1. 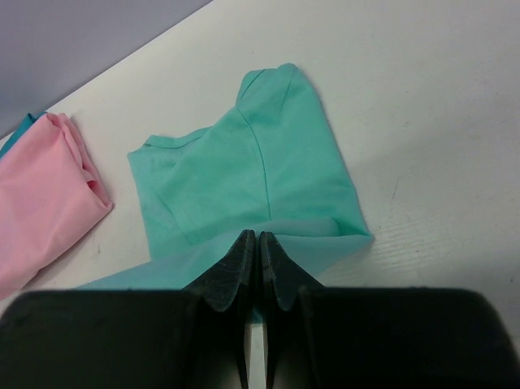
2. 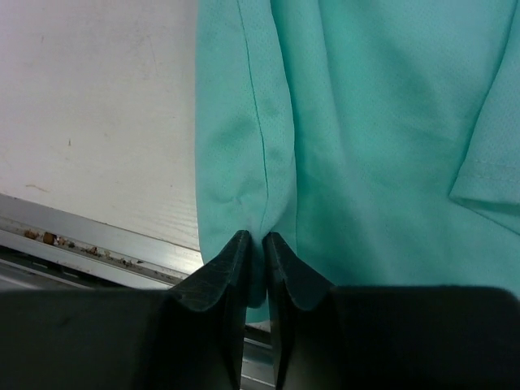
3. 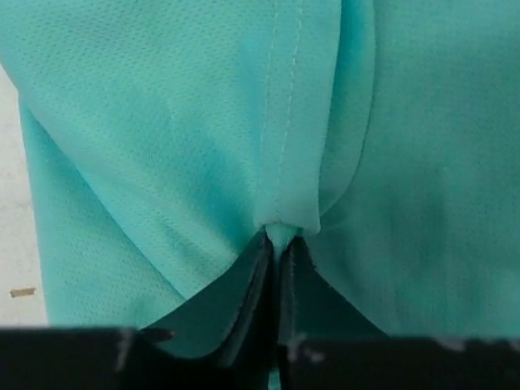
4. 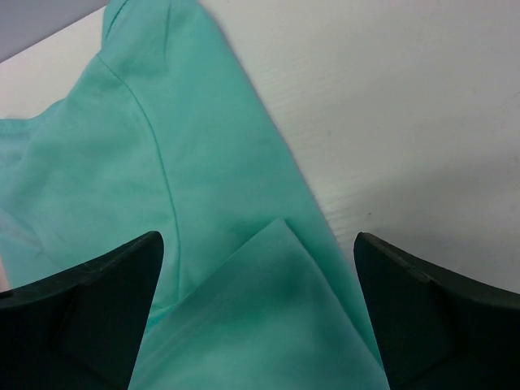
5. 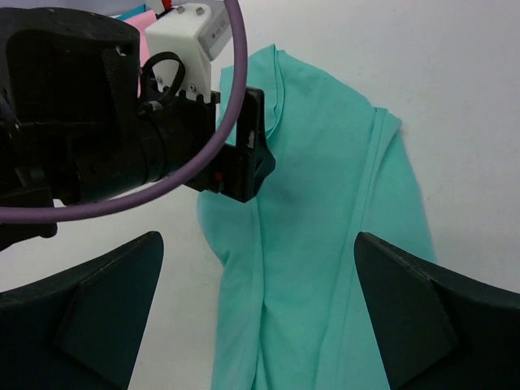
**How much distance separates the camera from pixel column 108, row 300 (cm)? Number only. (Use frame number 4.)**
9.8

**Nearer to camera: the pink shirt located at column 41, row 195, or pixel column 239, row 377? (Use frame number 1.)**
pixel column 239, row 377

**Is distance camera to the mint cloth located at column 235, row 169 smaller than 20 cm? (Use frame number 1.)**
no

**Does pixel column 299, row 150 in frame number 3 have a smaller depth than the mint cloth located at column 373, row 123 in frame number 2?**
yes

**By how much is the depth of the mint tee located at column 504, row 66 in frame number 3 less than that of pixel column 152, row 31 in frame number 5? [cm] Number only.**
12.5

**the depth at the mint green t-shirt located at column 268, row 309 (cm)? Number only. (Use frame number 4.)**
18.1

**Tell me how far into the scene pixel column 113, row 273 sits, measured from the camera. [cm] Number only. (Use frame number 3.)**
16.1

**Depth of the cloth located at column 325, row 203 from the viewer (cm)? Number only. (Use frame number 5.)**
39.7

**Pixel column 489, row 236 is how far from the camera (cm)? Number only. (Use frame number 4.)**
15.7

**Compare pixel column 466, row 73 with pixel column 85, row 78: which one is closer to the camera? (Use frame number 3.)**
pixel column 466, row 73

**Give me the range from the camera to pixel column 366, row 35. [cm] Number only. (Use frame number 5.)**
48.8

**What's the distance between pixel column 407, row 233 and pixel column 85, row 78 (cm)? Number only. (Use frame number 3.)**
10.2

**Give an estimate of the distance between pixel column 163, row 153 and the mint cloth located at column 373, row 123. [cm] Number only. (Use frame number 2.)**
11.3

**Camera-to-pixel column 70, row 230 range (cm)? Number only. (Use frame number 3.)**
16.2

